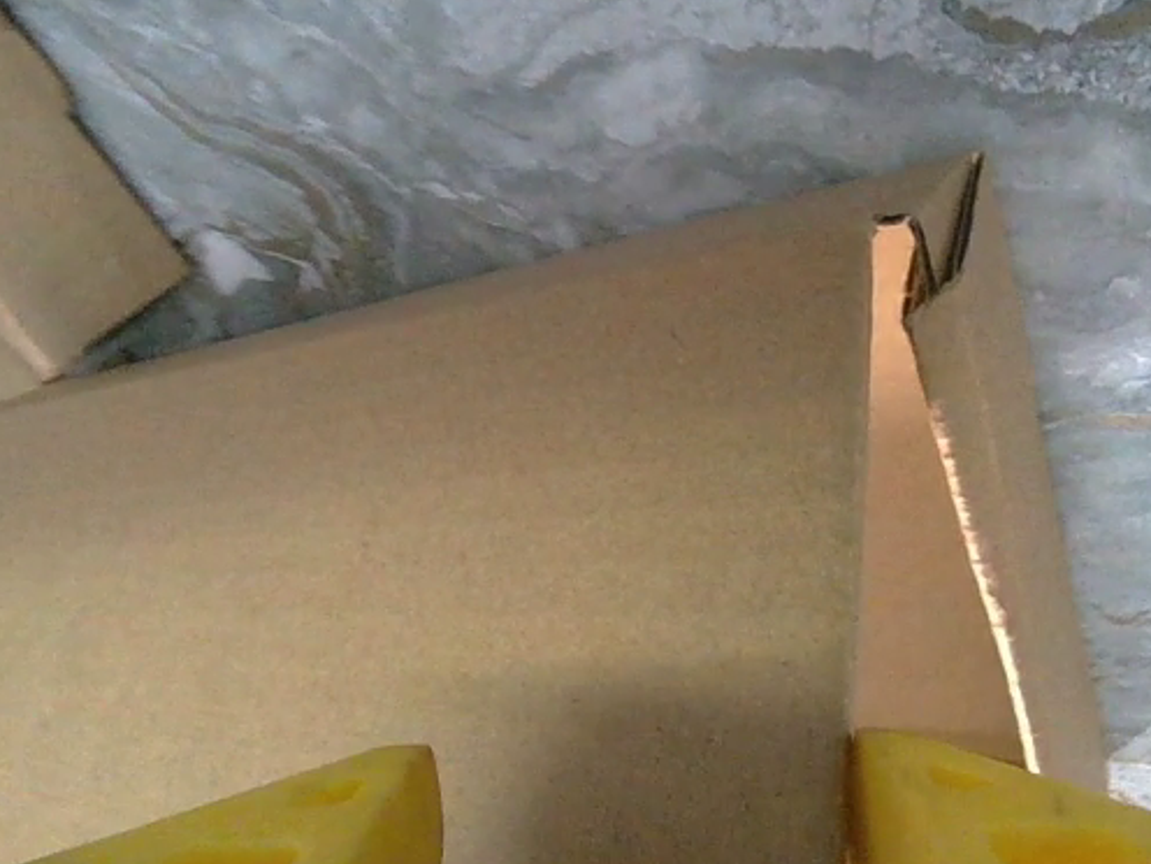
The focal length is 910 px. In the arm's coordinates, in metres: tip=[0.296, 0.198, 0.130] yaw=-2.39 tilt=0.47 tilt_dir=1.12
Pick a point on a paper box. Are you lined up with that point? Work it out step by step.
Paper box: at (567, 521)
Going straight down, the gripper lands at: (676, 711)
Error right in the image ~ -0.024 m
Error up in the image ~ 0.003 m
Image right, in the arm's axes = (cos(yaw), sin(yaw)) = (cos(-2.39), sin(-2.39)) = (-0.731, -0.683)
Image up, in the arm's axes = (-sin(yaw), cos(yaw)) = (0.683, -0.731)
Move = error right * image right + error up * image up = -0.024 * (-0.731, -0.683) + 0.003 * (0.683, -0.731) = (0.020, 0.014) m
New position = tip + move = (0.296, 0.198) + (0.020, 0.014) = (0.316, 0.212) m
Length of the move = sqrt(0.020**2 + 0.014**2) = 0.024 m
Lined up (within 0.02 m)? 0.024 >= 0.02, so no
